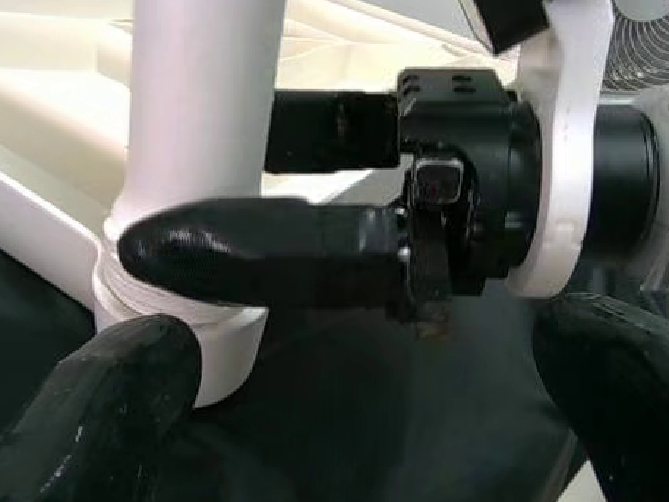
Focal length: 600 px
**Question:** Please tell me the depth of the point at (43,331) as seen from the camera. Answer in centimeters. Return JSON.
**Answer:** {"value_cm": 18.0}

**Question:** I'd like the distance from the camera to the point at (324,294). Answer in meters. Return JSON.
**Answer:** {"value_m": 0.132}

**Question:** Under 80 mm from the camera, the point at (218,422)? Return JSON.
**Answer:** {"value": false}

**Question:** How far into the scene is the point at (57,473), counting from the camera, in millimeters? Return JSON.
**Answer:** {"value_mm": 57}

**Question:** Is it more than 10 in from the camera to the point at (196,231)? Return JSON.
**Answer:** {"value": false}

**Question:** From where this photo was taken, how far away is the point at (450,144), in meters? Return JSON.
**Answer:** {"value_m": 0.135}

